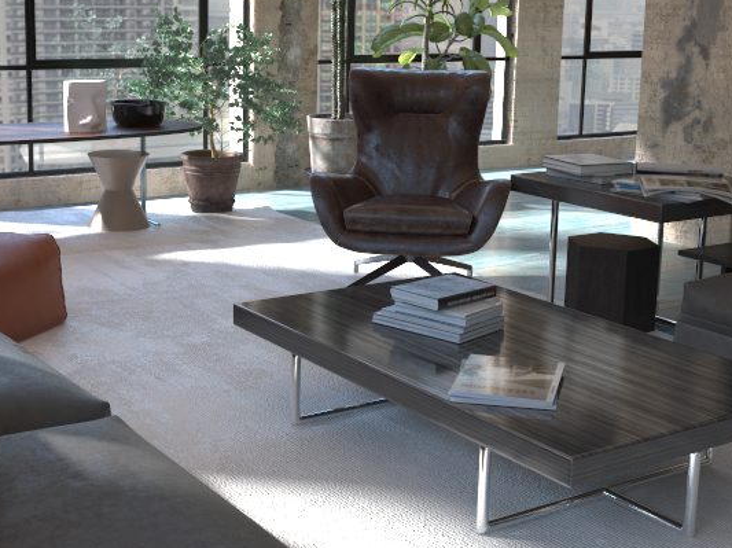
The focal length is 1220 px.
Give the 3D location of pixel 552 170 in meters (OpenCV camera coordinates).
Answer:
(0.76, -0.42, 4.93)

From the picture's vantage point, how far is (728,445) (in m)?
3.63

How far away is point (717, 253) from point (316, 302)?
1.53 meters

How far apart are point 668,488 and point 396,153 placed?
256 cm

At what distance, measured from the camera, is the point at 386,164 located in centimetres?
551

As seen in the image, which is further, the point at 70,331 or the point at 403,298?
the point at 70,331

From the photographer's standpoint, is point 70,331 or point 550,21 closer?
point 70,331

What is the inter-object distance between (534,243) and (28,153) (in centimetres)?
300

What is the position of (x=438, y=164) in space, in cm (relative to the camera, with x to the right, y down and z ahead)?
(33, -50, 549)

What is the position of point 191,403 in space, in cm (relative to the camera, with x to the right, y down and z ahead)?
(-55, 40, 382)

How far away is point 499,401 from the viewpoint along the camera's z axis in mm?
2959

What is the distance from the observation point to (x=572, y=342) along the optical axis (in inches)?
138

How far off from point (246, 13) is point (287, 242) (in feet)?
7.01

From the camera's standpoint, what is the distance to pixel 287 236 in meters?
6.38

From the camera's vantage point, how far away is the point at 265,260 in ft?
19.1

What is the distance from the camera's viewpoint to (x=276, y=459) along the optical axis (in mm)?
3391

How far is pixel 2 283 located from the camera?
431 cm

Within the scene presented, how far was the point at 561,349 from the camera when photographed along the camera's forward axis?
3439 mm

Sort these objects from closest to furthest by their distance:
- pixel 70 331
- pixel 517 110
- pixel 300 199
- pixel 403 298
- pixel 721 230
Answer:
pixel 403 298, pixel 70 331, pixel 721 230, pixel 300 199, pixel 517 110

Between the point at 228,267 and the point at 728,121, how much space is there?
8.59 ft

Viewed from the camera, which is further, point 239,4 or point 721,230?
point 239,4

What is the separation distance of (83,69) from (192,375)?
3.62 m

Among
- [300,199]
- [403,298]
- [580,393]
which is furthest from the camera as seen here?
[300,199]
